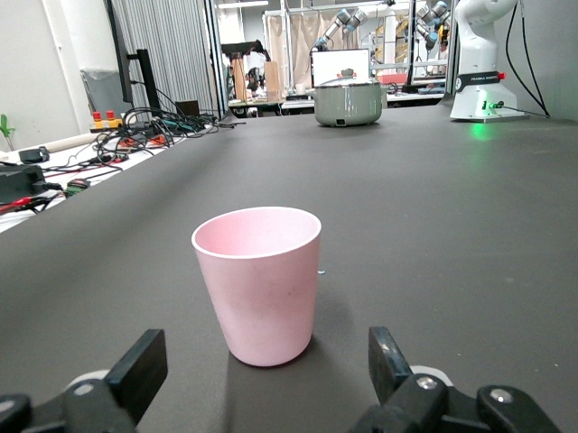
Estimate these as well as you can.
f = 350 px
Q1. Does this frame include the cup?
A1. Yes

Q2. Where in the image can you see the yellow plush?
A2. I can't tell, because I don't see any yellow plush.

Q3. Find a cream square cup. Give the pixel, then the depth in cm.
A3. I can't tell, because I don't see any cream square cup.

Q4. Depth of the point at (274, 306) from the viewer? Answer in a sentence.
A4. The point at (274, 306) appears at a camera distance of 19.1 cm.

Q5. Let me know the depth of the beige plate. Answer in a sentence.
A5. I can't tell, because I don't see any beige plate.

